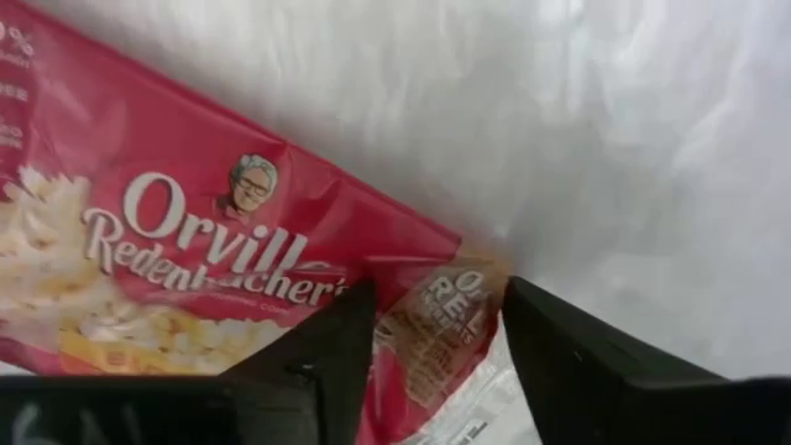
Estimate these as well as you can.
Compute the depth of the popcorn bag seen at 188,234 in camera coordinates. 3.8 inches
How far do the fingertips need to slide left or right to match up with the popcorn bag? 2.4 inches left
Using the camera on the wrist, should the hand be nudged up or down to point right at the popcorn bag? up
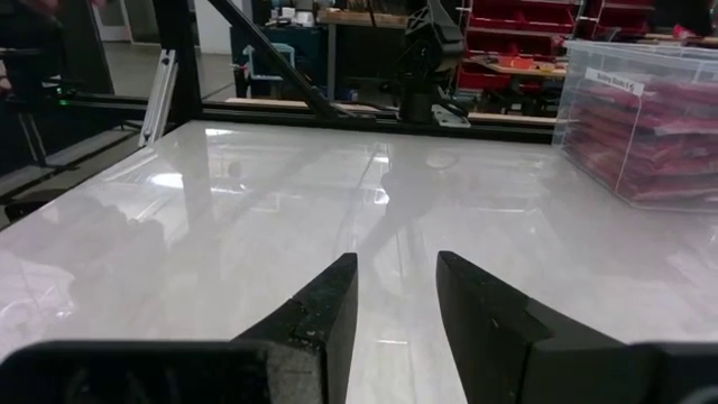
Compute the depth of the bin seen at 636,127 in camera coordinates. 14.5 inches
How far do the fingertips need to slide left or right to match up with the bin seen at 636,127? 10.7 inches right
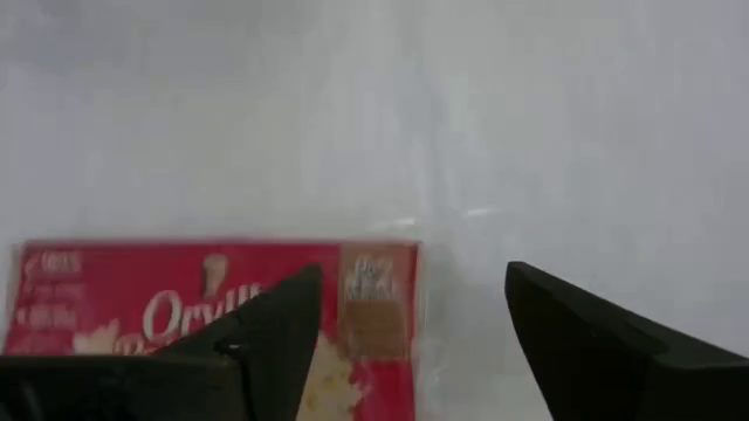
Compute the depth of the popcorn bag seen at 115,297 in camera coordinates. 5.6 inches
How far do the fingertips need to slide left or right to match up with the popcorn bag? 4.3 inches left
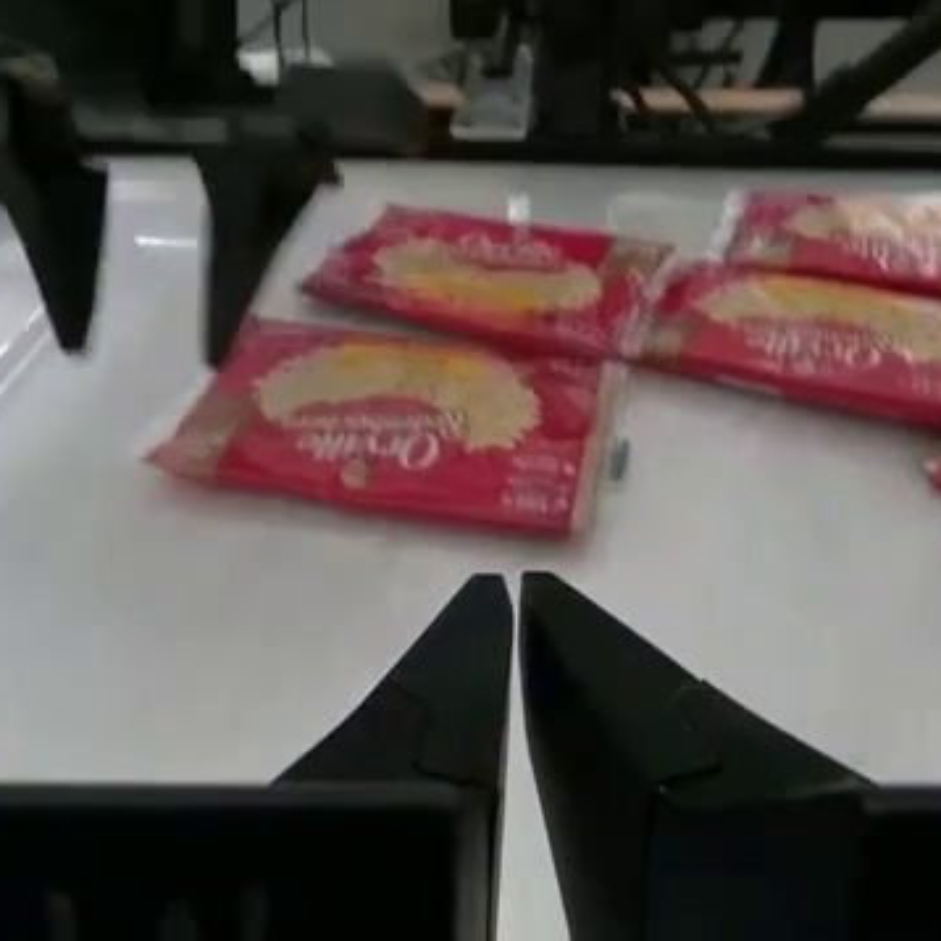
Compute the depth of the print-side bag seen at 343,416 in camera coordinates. 13.0 inches
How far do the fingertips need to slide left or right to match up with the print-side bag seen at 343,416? 1.8 inches left
